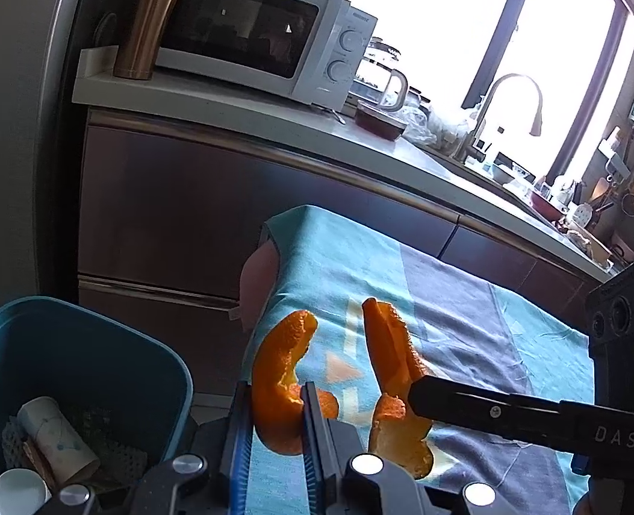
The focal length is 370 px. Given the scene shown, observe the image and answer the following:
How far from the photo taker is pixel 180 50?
0.61 meters

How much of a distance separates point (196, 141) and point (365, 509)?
0.56 metres

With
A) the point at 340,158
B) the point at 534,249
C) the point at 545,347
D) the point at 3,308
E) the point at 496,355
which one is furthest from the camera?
the point at 534,249

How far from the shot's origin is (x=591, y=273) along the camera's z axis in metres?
1.02

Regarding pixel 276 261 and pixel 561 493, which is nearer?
pixel 561 493

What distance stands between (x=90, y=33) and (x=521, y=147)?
175.7cm

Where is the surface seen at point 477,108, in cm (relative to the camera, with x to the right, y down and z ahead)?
(60.8, -56.9, 121.7)

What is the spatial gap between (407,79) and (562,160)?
125.1 centimetres

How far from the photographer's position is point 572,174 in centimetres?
159.4

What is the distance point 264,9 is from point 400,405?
725 mm

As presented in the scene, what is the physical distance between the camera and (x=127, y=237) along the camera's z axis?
0.59m

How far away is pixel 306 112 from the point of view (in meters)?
0.72

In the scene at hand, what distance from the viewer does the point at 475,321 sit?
0.42m

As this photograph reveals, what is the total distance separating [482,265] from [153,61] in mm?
826

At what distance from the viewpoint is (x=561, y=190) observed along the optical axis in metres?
1.59

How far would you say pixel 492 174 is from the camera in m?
1.39

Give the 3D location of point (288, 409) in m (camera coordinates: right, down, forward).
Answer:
(-0.007, 0.043, 0.097)

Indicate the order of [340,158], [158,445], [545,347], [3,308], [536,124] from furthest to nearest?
[536,124] > [340,158] > [545,347] > [158,445] > [3,308]

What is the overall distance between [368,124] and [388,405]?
2.665 ft

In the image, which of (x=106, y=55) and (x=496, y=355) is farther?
(x=106, y=55)

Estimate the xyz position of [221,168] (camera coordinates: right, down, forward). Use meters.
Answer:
(-0.150, -0.147, 0.574)

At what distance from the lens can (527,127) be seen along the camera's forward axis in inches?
40.30

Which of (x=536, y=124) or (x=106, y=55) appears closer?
(x=106, y=55)
